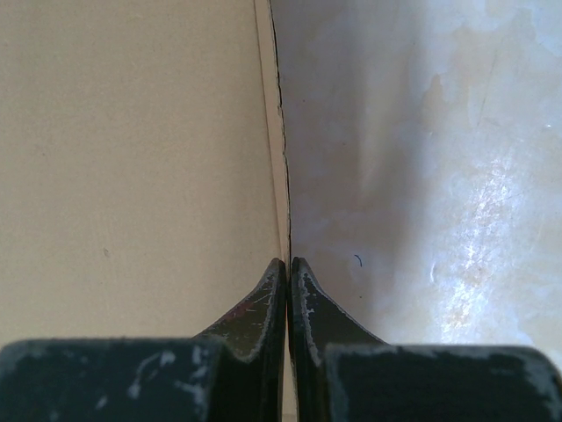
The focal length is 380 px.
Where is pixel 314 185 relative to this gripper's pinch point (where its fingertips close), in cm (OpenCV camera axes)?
(1.2, -3.3, 3.1)

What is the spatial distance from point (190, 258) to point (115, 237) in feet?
0.15

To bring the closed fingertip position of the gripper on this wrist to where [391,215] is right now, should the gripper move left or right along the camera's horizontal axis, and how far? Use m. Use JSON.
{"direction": "right", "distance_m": 0.046}

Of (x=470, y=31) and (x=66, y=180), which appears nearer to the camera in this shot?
(x=470, y=31)

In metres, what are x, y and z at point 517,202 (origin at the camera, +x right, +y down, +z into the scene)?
(0.098, -0.003, 0.151)

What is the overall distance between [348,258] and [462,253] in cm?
5.2

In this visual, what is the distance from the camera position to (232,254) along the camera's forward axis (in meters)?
0.20

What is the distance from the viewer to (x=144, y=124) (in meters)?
0.19

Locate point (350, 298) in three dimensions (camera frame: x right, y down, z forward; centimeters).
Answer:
(3.5, 4.3, 18.7)

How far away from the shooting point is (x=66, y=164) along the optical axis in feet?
0.70

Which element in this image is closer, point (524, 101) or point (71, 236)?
point (524, 101)

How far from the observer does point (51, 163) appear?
0.705 ft

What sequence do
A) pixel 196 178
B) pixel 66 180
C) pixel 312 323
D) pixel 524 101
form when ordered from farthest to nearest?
pixel 66 180
pixel 196 178
pixel 524 101
pixel 312 323

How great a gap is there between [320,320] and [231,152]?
0.379ft

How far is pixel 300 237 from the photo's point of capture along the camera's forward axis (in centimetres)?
18.8

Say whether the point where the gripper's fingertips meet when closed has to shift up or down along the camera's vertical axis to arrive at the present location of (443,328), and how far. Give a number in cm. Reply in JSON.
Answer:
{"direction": "down", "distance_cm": 3.4}

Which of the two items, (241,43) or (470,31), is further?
(241,43)

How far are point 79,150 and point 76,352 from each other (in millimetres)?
201

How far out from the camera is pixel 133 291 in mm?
218

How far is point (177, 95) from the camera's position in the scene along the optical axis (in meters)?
0.18

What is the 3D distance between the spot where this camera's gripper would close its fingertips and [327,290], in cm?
4.9

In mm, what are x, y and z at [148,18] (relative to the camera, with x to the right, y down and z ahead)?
(-62, -90, 180)

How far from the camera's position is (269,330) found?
81 millimetres

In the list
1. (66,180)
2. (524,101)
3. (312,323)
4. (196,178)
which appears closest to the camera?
(312,323)

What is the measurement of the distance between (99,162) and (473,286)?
196 millimetres

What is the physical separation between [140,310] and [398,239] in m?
0.15

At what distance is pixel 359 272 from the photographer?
18.2cm
